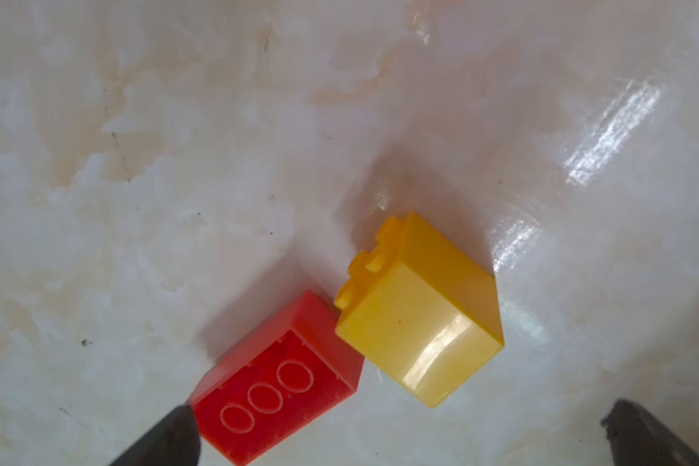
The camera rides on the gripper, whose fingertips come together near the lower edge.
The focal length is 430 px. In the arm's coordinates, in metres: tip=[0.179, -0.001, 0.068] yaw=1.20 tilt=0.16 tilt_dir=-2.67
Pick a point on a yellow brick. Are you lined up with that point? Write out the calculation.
Yellow brick: pixel (420, 308)
Where the gripper would land: (414, 345)
Offset right in the image ≈ 0.001 m
Offset up in the image ≈ 0.012 m
Image right, in the arm's axes = (cos(yaw), sin(yaw)) = (cos(1.20), sin(1.20)) = (0.362, 0.932)
Image up, in the arm's axes = (-sin(yaw), cos(yaw)) = (-0.932, 0.362)
Move = offset right × image right + offset up × image up = 0.001 × (0.362, 0.932) + 0.012 × (-0.932, 0.362) = (-0.011, 0.005) m
Goal = tip + move = (0.179, -0.001) + (-0.011, 0.005) = (0.168, 0.004) m
Distance to move = √((-0.011)² + 0.005²) = 0.012 m
Lined up (within 0.02 m)? 0.012 < 0.02, so yes
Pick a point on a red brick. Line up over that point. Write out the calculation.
Red brick: pixel (278, 388)
Where the gripper would land: (414, 345)
Offset right in the image ≈ -0.049 m
Offset up in the image ≈ -0.030 m
Image right, in the arm's axes = (cos(yaw), sin(yaw)) = (cos(1.20), sin(1.20)) = (0.362, 0.932)
Image up, in the arm's axes = (-sin(yaw), cos(yaw)) = (-0.932, 0.362)
Move = offset right × image right + offset up × image up = -0.049 × (0.362, 0.932) + (-0.030) × (-0.932, 0.362) = (0.010, -0.057) m
Goal = tip + move = (0.179, -0.001) + (0.010, -0.057) = (0.189, -0.058) m
Distance to move = √(0.010² + (-0.057)²) = 0.058 m
Lined up to begin with (within 0.02 m)? 0.058 ≥ 0.02, so no
